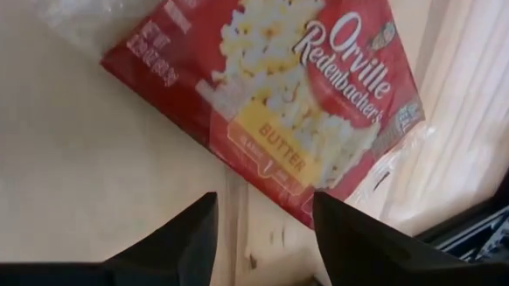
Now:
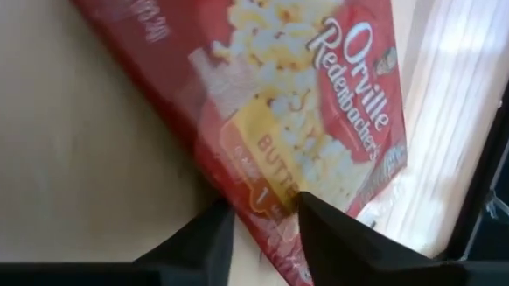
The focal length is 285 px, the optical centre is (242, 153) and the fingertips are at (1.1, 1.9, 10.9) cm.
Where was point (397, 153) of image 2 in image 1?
[410, 110]
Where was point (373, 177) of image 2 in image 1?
[381, 135]
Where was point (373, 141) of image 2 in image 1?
[374, 108]
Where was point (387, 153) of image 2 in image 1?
[398, 113]
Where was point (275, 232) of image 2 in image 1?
[282, 190]
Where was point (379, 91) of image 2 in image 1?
[377, 63]
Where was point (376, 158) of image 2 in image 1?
[380, 121]
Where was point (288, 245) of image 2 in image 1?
[296, 198]
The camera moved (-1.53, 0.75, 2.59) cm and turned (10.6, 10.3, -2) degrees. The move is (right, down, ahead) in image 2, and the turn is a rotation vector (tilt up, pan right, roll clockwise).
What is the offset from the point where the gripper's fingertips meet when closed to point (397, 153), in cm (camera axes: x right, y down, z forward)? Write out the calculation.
Match in image 1: (410, 110)
Lens distortion: small
With the camera's turn undone = (410, 110) rotated by (-10.6, -10.3, 2) degrees = (346, 169)
Parallax in x = 346 − 397 = -51 px
Pixels from centre = 346 − 242 = 104 px
Depth = (focal length × move right − pixels from centre × move ahead) / parallax = (285 × (-1.53) − 104 × 2.59) / (-51) = (-436.05 − 269.36) / (-51) = -705.41 / (-51) = 13.8 cm
Right of the camera = (x − centre x) × depth / focal length = (397 − 242) × 13.8 / 285 = 7.5 cm
Down from the camera = (y − centre y) × depth / focal length = (153 − 153) × 13.8 / 285 = 0.0 cm
Offset = (right, down, depth) − fingertips = (7.5, 0.0, 13.8) − (1.1, 1.9, 10.9) = (6.4, -1.9, 2.9) cm
Between the fingers? no
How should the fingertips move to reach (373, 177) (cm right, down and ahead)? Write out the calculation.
Match in image 1: (381, 135)
Lens distortion: small
With the camera's turn undone = (381, 135) rotated by (-10.6, -10.3, 2) degrees = (322, 191)
Parallax in x = 322 − 373 = -51 px
Pixels from centre = 322 − 242 = 80 px
Depth = (focal length × move right − pixels from centre × move ahead) / parallax = (285 × (-1.53) − 80 × 2.59) / (-51) = (-436.05 − 207.2) / (-51) = -643.25 / (-51) = 12.6 cm
Right of the camera = (x − centre x) × depth / focal length = (373 − 242) × 12.6 / 285 = 5.8 cm
Down from the camera = (y − centre y) × depth / focal length = (177 − 153) × 12.6 / 285 = 1.1 cm
Offset = (right, down, depth) − fingertips = (5.8, 1.1, 12.6) − (1.1, 1.9, 10.9) = (4.7, -0.8, 1.7) cm
Between the fingers? no
